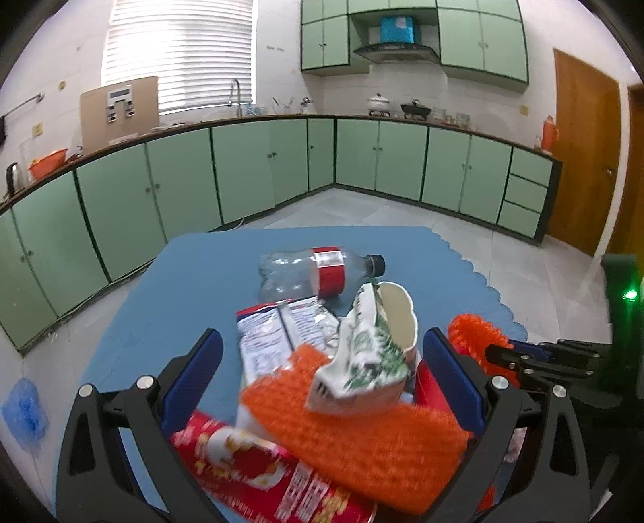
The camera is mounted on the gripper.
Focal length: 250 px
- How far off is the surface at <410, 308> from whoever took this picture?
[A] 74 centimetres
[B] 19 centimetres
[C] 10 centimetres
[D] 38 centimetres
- [B]
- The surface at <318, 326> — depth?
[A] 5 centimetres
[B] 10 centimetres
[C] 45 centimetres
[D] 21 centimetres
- [D]
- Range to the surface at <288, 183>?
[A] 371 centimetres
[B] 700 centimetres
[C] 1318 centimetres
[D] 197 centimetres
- [D]
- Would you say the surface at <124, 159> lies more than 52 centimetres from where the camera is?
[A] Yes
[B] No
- [A]
